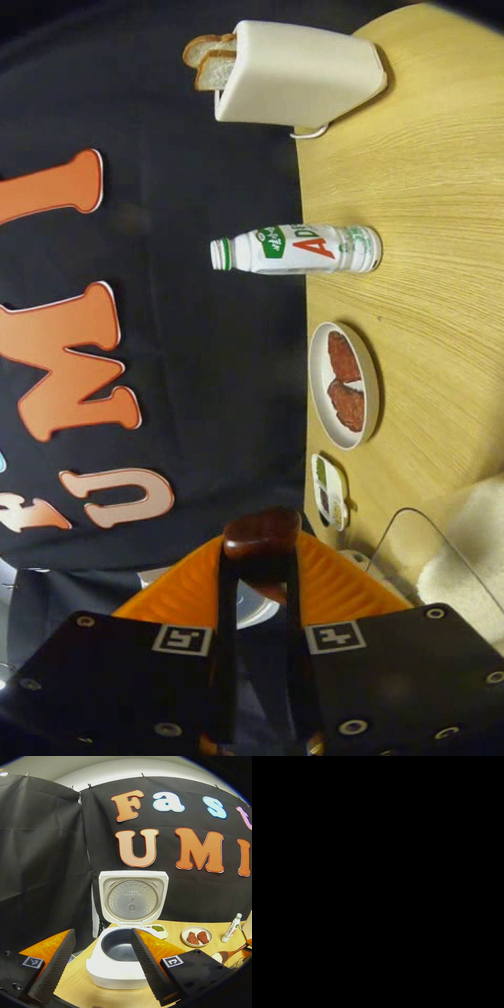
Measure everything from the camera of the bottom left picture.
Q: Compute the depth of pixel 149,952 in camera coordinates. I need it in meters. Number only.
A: 0.088
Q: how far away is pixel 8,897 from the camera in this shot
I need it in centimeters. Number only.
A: 34.2
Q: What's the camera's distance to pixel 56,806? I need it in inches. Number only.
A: 23.3
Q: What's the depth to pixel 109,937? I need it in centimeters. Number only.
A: 38.0
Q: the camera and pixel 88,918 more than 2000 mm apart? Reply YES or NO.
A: NO
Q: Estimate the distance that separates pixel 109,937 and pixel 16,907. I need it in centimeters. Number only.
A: 48.9
